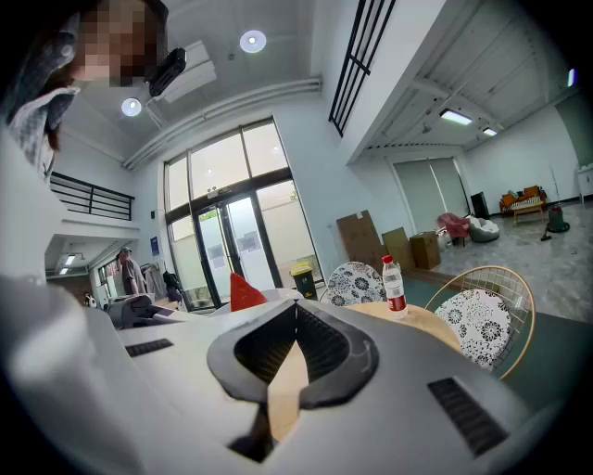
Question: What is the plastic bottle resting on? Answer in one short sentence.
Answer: The bottle is on the light wooden table.

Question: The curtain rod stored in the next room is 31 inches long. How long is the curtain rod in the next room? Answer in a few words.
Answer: 31 inches

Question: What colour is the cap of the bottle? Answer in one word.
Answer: Red

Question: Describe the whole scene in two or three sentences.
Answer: A fisheye view shows a bright, high-ceilinged room with white walls, tall glass doors and black railings on the upper level. A grey and black gripper fills the foreground, with a round wooden table and patterned chairs just beyond it. Cardboard boxes, bean bags and an orange seat are further back, and a person with a blurred face is at the upper left.

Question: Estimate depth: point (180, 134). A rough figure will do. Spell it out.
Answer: Eight feet

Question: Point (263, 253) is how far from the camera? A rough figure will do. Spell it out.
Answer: Ten feet

